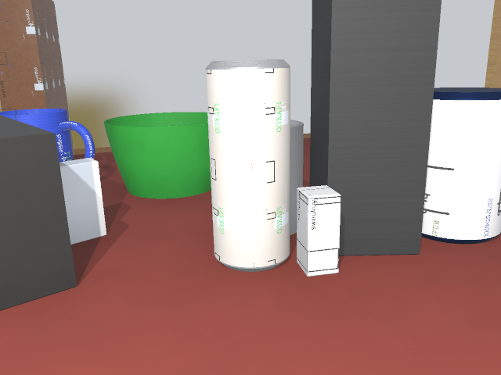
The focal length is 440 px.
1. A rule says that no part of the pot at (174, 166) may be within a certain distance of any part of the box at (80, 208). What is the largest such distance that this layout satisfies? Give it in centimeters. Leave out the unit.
7.8
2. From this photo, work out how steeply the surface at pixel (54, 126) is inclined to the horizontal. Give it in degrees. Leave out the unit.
89
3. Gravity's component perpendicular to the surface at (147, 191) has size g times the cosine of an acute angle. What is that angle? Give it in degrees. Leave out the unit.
74
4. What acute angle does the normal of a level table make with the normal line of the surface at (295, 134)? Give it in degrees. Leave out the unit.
90
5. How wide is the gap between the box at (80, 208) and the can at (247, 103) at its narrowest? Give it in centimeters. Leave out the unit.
10.2
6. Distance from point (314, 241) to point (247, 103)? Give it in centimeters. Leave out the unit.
9.4
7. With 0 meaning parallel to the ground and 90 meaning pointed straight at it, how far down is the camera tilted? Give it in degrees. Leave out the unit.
15
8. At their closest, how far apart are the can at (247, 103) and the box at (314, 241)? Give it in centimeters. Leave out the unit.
0.5
